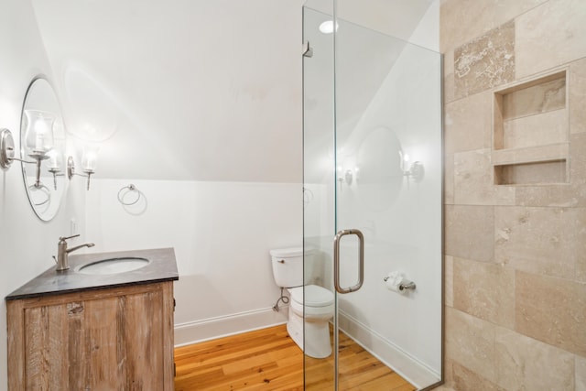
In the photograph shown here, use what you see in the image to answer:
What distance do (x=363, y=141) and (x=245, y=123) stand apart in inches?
43.2

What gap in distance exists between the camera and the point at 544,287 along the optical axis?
1.17 meters

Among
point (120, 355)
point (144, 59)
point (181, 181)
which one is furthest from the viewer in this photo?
point (181, 181)

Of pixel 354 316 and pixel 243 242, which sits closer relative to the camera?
pixel 354 316

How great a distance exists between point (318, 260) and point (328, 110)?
2.44 ft

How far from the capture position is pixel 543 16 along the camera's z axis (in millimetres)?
1144

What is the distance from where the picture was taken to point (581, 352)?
3.50ft

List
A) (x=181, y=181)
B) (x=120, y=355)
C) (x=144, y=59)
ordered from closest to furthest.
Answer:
(x=120, y=355) → (x=144, y=59) → (x=181, y=181)

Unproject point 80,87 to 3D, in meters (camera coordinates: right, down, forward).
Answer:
(-1.35, -0.68, 1.72)

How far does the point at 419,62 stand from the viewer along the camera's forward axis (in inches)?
62.6

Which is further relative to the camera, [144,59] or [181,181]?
[181,181]

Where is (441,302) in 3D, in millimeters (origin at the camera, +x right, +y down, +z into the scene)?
(892, 642, 1627)

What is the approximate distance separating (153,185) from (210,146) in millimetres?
575

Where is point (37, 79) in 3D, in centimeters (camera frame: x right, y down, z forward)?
(-130, -59, 138)

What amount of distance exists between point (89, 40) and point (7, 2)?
16.5 inches

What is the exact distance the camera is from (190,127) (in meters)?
2.08

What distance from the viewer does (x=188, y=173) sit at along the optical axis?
2.31 metres

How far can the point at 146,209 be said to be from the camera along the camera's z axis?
222 cm

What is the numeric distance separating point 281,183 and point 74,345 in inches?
74.7

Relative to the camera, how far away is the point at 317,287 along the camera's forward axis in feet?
4.69

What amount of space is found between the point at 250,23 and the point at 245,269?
1.99 metres

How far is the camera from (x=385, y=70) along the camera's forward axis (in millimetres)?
1527

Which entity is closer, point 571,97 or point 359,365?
point 571,97
